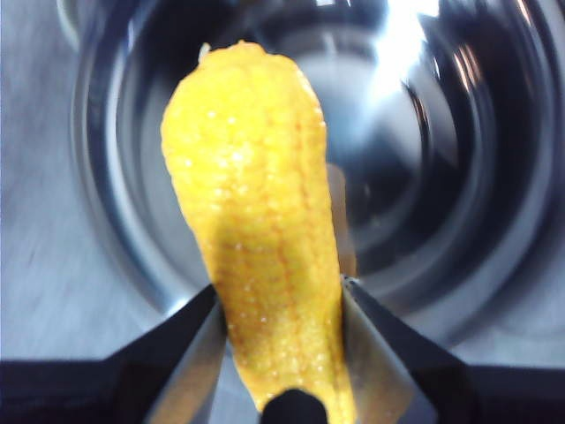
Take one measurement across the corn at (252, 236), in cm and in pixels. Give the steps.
Actual size ≈ 3.8 cm
Endpoints: (198, 243), (333, 228)
Size in pixels = √((333 − 198)² + (243 − 228)²) = 136 px
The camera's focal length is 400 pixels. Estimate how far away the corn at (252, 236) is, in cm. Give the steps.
Depth = focal length × actual size / size in pixels = 400 × 3.8 / 136 = 11.2 cm
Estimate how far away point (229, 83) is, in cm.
9.6
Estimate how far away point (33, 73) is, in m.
0.343
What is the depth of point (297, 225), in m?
0.103
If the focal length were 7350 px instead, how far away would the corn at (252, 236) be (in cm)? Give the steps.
Depth = focal length × actual size / size in pixels = 7350 × 3.8 / 136 = 205.4 cm
